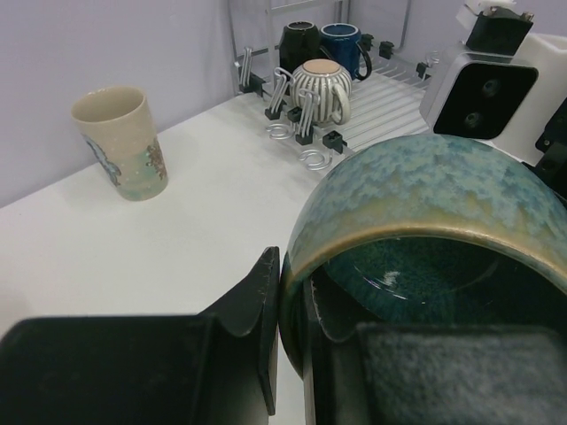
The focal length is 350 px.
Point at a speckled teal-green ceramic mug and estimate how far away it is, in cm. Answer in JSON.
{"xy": [434, 227], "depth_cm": 8.7}
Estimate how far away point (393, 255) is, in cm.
16.3
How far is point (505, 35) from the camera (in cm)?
16.1
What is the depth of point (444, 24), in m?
0.65
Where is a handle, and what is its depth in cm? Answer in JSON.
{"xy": [337, 88], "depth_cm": 52.1}
